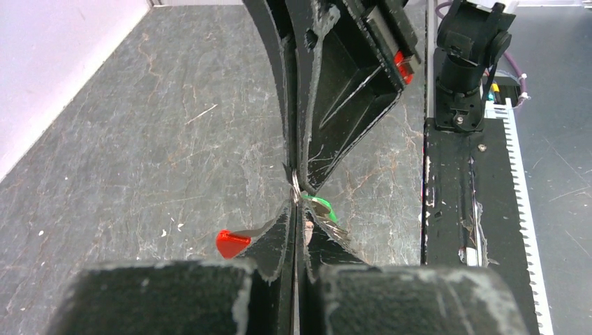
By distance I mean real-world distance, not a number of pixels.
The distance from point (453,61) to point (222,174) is 395 mm.
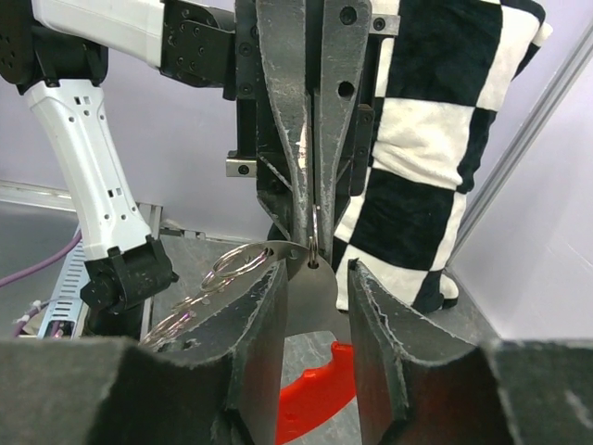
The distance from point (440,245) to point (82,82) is 570 mm.
